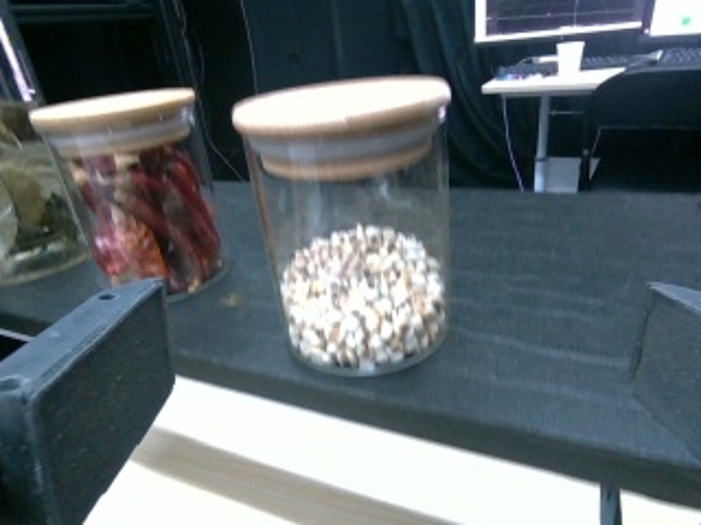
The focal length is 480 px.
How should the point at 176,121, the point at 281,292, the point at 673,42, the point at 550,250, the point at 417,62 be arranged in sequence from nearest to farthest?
the point at 281,292 < the point at 176,121 < the point at 550,250 < the point at 673,42 < the point at 417,62

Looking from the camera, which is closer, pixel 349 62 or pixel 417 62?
pixel 349 62

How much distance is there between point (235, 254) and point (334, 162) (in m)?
0.144

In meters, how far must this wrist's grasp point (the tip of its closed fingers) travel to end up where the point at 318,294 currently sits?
0.045

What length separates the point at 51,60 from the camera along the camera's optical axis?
1284 mm

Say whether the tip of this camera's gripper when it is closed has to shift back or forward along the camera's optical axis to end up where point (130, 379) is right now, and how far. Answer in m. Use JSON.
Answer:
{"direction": "back", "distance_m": 0.036}

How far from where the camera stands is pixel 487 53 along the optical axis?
2018mm

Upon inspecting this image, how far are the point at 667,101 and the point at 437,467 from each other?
51.14 inches

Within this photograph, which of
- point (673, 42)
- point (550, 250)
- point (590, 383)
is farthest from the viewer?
point (673, 42)

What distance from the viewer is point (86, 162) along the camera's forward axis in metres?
0.192

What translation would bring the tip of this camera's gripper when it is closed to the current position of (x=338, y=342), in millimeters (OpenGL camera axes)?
(-14, -20, -45)

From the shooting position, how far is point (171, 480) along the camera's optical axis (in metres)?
0.397

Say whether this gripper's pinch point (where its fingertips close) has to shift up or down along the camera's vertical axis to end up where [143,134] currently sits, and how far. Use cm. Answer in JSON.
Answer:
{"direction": "up", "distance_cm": 5.8}

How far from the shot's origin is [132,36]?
4.900 ft

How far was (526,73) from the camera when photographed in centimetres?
158.1

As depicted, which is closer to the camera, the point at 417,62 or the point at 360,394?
the point at 360,394

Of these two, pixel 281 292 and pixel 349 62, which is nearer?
pixel 281 292

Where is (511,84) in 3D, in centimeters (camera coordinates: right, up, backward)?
(51.0, 56.6, -149.7)

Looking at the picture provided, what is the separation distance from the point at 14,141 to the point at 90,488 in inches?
9.53

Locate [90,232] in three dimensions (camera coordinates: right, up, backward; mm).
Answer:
(-116, 13, -212)

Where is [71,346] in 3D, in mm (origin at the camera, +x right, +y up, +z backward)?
(-38, -12, -65)

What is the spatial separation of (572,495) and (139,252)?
13.31 inches

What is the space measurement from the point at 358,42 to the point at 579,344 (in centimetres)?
174.6

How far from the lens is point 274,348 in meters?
0.179

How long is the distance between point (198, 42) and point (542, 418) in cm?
186.8

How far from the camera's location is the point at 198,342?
0.189 metres

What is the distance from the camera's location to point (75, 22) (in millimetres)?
1312
